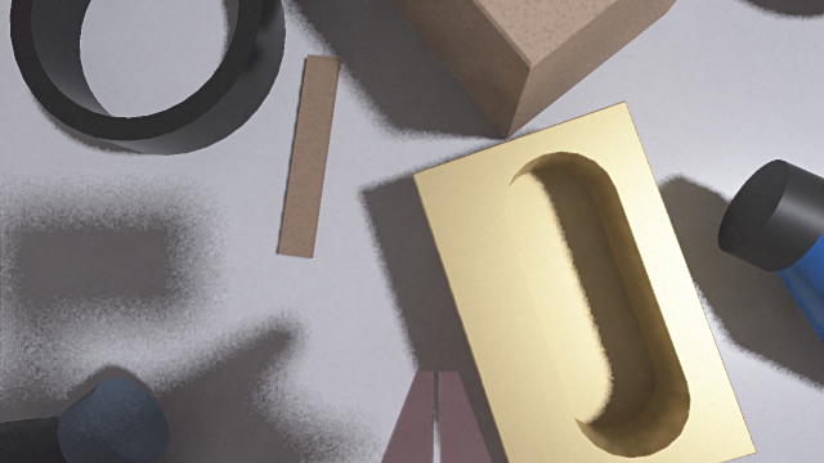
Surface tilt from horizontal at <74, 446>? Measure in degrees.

6

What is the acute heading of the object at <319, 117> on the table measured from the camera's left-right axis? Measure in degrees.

82

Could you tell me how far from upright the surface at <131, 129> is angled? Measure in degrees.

90

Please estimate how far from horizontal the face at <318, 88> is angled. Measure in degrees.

0

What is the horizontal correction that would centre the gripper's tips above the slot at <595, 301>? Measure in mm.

43

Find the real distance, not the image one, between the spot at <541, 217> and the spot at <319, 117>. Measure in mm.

88

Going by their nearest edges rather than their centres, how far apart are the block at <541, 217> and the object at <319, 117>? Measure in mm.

37

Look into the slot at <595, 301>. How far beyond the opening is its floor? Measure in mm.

27

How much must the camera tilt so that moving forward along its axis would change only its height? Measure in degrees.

7

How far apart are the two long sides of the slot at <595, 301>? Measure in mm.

32

